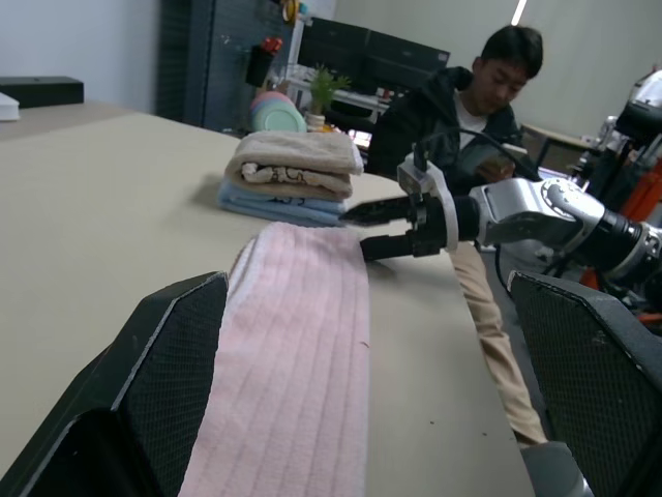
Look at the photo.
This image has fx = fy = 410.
Any person in view? True or false?

true

